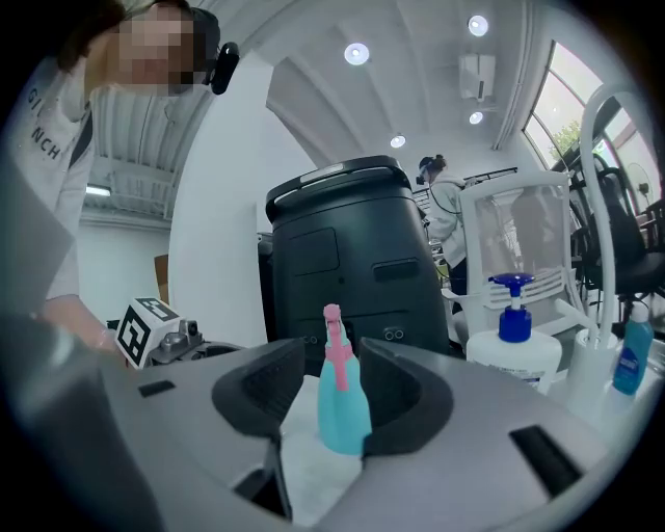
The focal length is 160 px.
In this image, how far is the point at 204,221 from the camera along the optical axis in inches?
13.12

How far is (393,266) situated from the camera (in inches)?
15.39

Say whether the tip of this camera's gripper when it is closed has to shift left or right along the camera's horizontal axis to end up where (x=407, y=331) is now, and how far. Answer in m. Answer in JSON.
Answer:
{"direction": "right", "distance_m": 0.201}

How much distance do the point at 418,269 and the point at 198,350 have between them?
47.1 centimetres

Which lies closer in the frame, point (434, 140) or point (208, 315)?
point (208, 315)

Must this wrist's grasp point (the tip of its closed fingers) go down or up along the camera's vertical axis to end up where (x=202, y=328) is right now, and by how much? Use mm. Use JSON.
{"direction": "down", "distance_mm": 100}

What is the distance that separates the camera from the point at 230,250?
0.39m

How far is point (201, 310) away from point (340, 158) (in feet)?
20.59

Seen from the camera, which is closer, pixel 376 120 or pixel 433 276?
pixel 433 276

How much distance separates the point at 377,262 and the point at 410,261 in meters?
0.09

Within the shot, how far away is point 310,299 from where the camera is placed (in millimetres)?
443

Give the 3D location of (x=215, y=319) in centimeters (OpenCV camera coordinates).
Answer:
(-28.6, 13.8, 32.2)

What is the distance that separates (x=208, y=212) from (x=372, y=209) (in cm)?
45.1

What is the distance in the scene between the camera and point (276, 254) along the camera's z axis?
52.2 cm

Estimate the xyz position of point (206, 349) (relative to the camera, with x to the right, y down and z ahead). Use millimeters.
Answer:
(-169, 116, 162)

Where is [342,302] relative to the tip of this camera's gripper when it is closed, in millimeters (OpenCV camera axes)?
(34, 52, 304)

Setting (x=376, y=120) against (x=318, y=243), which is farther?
(x=376, y=120)

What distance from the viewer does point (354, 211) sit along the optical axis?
43.1cm

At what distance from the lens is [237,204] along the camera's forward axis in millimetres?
427

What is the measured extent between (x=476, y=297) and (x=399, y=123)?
5712mm

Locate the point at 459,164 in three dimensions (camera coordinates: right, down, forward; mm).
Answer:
(4607, -3569, 4166)

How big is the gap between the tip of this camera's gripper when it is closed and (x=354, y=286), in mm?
306

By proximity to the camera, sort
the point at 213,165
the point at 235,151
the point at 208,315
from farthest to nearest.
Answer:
the point at 235,151, the point at 213,165, the point at 208,315

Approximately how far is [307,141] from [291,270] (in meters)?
5.35

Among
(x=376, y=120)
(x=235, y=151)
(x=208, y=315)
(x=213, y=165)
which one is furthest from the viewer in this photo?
(x=376, y=120)

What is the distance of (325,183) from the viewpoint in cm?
46.6

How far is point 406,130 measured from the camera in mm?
3820
